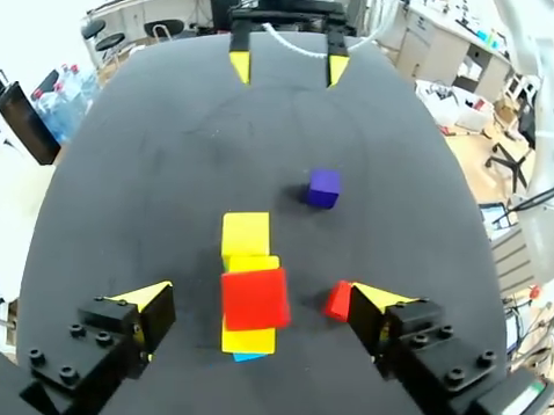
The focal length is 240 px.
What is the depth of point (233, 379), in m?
0.18
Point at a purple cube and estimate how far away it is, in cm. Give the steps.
Location: (325, 187)
Edge pixels: (321, 206), (328, 170)
Size in pixels = sqrt((328 - 321)**2 + (206 - 170)**2) = 37 px
Physical size ~ 4.1 cm
Distance = focal length * physical size / size in pixels = 240 * 4.1 / 37 = 26.6 cm
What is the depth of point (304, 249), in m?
0.25
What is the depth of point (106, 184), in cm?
29.5
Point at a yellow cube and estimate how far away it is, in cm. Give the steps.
Location: (245, 238)
Edge pixels: (221, 240), (269, 240)
Size in pixels = 269 - 221 = 48 px
Physical size ~ 3.1 cm
Distance = focal length * physical size / size in pixels = 240 * 3.1 / 48 = 15.5 cm
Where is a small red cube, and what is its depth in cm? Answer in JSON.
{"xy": [255, 296], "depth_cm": 11.2}
